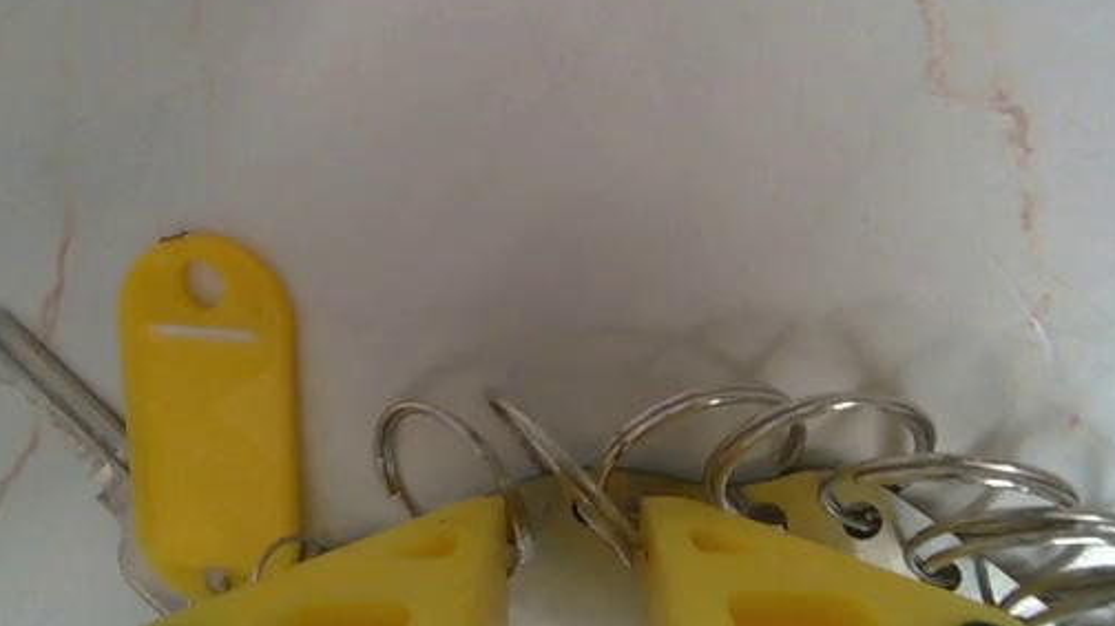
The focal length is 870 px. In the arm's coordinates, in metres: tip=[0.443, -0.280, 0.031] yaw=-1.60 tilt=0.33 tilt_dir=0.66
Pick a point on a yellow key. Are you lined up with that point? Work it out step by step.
Yellow key: pixel (209, 408)
Spot straight below the gripper: (586, 513)
Error right in the picture ≈ -0.046 m
Error up in the picture ≈ 0.011 m
Picture right, in the arm's axes = (cos(yaw), sin(yaw)) = (cos(-1.60), sin(-1.60)) = (-0.029, -1.000)
Picture up, in the arm's axes = (-sin(yaw), cos(yaw)) = (1.000, -0.029)
Move = error right · picture right + error up · picture up = -0.046 · (-0.029, -1.000) + 0.011 · (1.000, -0.029) = (0.012, 0.046) m
New position = tip + move = (0.443, -0.280) + (0.012, 0.046) = (0.455, -0.234) m
Distance to move = √(0.012² + 0.046²) = 0.048 m
Lined up (within 0.02 m)? 0.048 ≥ 0.02, so no
